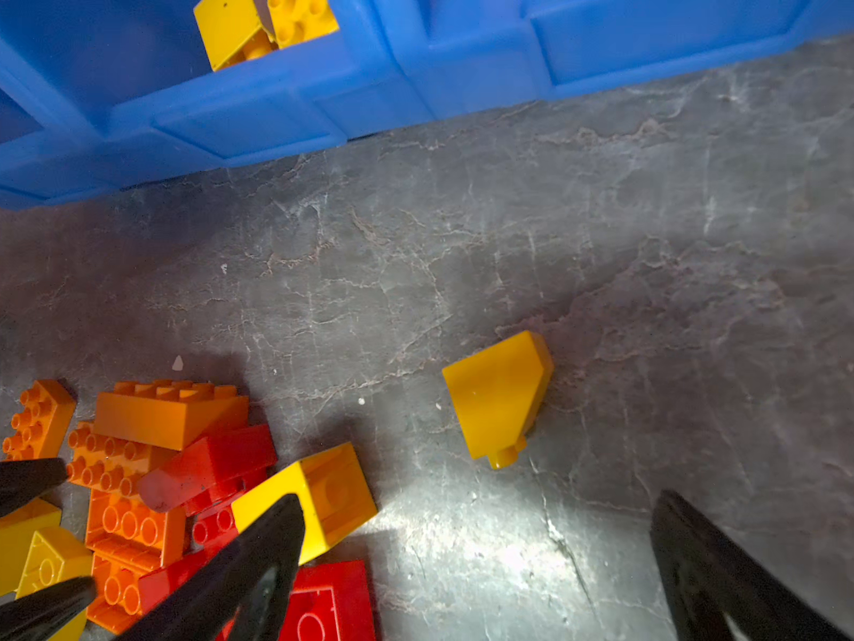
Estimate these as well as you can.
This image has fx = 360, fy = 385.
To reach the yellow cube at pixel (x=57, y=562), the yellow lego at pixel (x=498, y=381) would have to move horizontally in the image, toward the left.
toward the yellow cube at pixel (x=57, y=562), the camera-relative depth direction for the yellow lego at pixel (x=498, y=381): farther
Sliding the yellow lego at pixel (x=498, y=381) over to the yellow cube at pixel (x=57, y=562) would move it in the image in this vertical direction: down.
